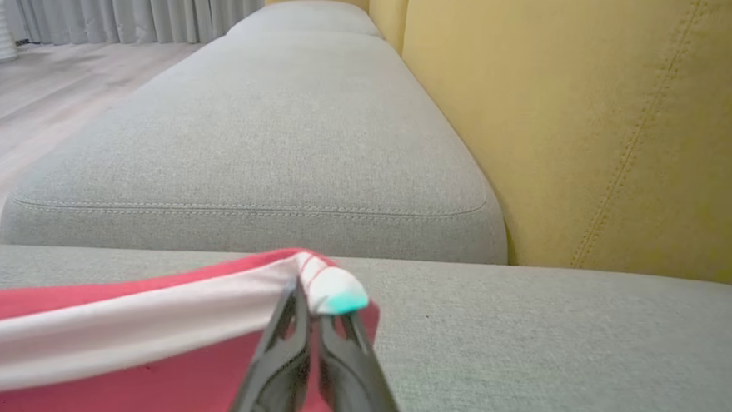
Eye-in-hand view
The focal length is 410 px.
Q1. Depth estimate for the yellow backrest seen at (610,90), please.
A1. Close to 37.0 cm.

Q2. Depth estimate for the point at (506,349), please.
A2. Close to 20.7 cm.

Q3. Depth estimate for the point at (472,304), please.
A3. Close to 24.1 cm.

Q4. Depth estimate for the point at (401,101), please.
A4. Close to 67.3 cm.

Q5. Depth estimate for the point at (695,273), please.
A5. Close to 37.9 cm.

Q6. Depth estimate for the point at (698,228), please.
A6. Close to 36.4 cm.

